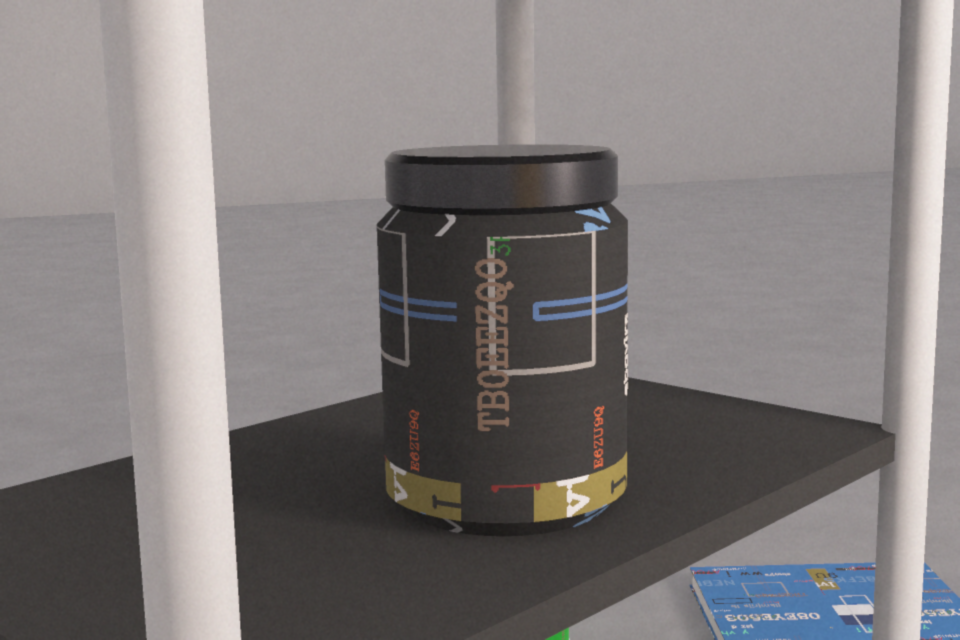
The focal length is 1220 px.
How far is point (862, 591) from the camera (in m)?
0.702
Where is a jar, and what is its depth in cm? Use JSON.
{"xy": [504, 336], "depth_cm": 31.5}
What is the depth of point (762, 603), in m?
0.689
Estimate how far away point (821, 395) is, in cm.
118.5
